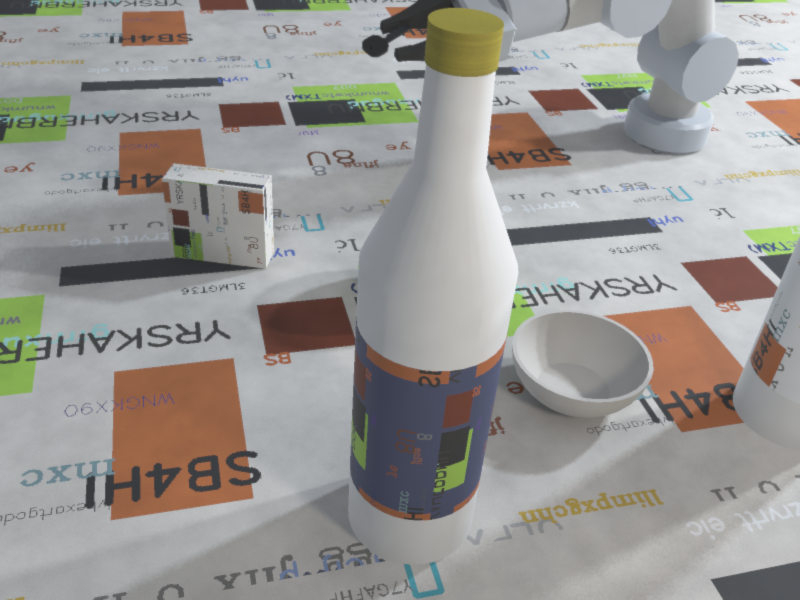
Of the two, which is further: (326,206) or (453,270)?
(326,206)

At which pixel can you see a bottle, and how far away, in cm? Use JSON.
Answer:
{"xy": [433, 312], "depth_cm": 36.7}

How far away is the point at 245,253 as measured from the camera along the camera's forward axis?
2.269 feet

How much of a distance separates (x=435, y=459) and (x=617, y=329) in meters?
0.241

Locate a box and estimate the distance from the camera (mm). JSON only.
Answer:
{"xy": [219, 215], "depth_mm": 672}

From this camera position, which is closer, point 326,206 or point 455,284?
point 455,284

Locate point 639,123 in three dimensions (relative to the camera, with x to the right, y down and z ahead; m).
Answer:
(0.265, -0.195, 0.920)

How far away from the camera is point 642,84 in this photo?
107.7 cm

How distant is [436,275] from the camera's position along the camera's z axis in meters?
0.362

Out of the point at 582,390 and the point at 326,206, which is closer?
the point at 582,390

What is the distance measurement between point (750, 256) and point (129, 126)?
641 mm

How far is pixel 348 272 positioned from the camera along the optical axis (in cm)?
70.3

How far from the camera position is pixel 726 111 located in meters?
1.025

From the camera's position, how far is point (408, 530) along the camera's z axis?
460mm

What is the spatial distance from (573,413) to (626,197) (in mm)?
350

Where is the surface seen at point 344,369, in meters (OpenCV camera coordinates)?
(-0.040, 0.051, 0.606)

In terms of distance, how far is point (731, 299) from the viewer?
0.708 m

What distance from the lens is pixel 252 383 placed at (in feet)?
1.931

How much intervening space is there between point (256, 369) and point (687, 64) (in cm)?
55.5
